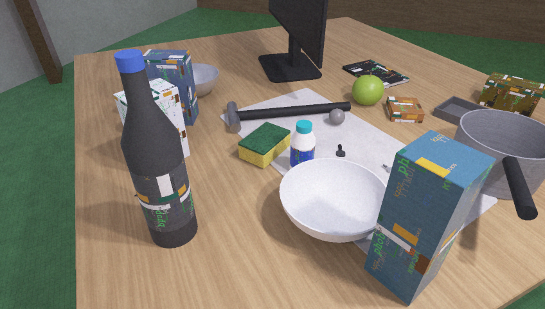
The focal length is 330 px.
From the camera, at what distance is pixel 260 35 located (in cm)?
137.3

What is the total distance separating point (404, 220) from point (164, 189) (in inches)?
12.28

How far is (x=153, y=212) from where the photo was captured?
0.478 meters

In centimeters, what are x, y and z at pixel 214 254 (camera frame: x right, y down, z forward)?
(-9.1, 15.6, 51.8)

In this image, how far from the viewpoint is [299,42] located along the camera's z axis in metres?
0.937

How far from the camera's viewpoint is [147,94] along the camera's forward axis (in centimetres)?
39.9

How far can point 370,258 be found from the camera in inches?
18.60

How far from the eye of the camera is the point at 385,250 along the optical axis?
441 millimetres

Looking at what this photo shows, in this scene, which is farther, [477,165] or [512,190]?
[512,190]

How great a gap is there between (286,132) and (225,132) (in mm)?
163

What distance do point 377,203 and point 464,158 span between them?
22.0 centimetres

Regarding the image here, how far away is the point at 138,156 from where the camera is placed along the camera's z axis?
0.417 metres

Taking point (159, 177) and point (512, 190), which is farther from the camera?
point (512, 190)

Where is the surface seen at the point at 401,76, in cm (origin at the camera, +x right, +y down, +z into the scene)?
(39.6, -23.8, 102.1)

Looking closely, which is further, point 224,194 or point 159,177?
point 224,194

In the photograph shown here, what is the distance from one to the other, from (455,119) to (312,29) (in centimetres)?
41.5

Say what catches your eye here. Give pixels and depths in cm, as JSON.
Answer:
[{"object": "box", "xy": [423, 211], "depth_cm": 36.7}, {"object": "hammer", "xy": [279, 112], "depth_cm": 82.6}, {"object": "bottle", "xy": [302, 143], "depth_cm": 61.6}]

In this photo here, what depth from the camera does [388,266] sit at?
449mm
